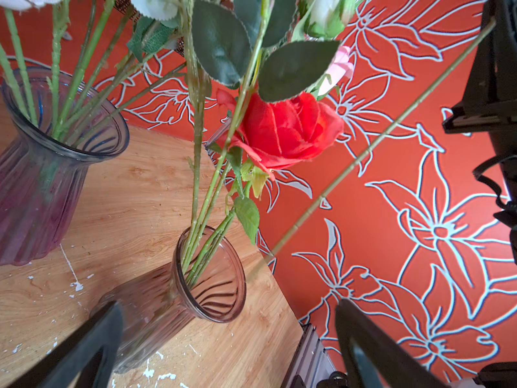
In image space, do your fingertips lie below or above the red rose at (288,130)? The fingertips appear below the red rose at (288,130) in the photo.
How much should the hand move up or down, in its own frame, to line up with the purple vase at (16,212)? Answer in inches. Move the gripper 1.4 in down.
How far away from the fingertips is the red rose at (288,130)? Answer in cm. The gap is 9.2 cm.
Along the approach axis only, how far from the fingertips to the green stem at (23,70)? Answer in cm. That'd be 12.1 cm.
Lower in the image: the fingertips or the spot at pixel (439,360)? The spot at pixel (439,360) is lower in the image.
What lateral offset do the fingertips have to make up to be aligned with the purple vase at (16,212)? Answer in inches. Roughly 8.5 in to the left.
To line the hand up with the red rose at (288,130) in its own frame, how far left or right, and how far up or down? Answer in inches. Aligning the claw with the red rose at (288,130) in the gripper frame takes 1.4 in to the right and 2.3 in up.
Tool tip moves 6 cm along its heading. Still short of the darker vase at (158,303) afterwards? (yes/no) Yes
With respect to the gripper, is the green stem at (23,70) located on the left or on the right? Easy: left.
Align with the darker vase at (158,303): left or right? Left, that's it.
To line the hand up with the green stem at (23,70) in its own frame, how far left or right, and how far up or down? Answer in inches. Aligning the claw with the green stem at (23,70) in the tool frame takes 5.9 in to the left and 3.4 in up.
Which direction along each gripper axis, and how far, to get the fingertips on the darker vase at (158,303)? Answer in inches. Shift 2.9 in to the left, 4.9 in down and 3.8 in forward.
